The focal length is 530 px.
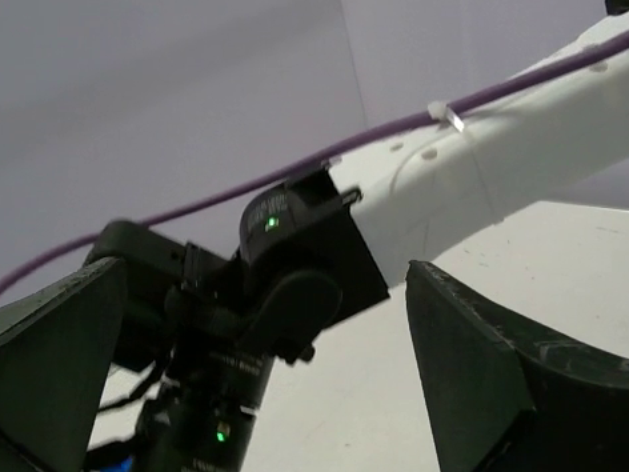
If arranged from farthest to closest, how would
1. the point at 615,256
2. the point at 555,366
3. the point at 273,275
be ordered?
the point at 615,256, the point at 273,275, the point at 555,366

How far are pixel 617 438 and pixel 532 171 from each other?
0.712 ft

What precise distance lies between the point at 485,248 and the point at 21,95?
64.9 centimetres

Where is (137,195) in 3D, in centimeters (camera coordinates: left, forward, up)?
(25.8, 74.9, 6.0)

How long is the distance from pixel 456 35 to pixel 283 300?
29.85 inches

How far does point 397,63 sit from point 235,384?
818 millimetres

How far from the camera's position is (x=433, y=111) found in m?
0.269

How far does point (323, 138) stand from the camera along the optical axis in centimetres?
100.2

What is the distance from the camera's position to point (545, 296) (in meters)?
0.647

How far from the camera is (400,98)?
39.18 inches

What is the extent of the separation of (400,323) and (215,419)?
0.435 meters

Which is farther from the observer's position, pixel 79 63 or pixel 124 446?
pixel 79 63

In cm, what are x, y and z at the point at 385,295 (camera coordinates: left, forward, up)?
(-3.5, 26.3, -2.9)

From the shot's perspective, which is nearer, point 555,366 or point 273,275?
point 555,366

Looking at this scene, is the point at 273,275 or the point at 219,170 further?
the point at 219,170

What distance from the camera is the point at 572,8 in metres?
0.729

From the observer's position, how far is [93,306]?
0.412 feet

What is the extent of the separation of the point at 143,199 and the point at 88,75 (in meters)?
0.189

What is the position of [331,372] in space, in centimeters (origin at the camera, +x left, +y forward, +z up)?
(-1.9, 62.2, -15.9)

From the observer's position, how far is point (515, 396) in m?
0.082

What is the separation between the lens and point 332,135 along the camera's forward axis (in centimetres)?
102.0

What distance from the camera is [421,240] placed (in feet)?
0.846

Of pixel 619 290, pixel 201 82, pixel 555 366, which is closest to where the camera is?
pixel 555 366
